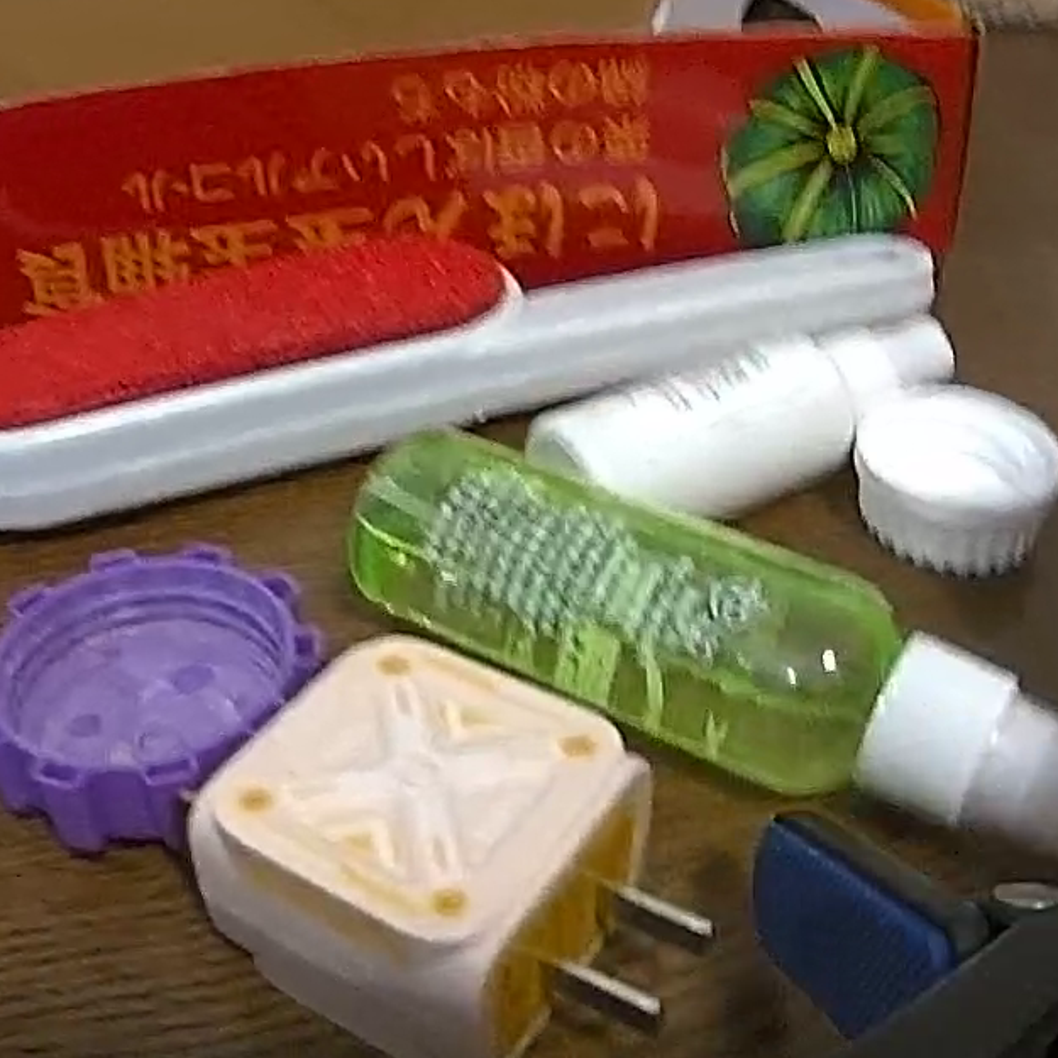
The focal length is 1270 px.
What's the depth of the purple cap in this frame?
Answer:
~18.5 centimetres
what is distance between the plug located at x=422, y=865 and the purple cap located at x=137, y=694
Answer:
~6.5 centimetres
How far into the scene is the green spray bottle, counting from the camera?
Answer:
~17.5 centimetres
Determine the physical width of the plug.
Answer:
~5.2 centimetres
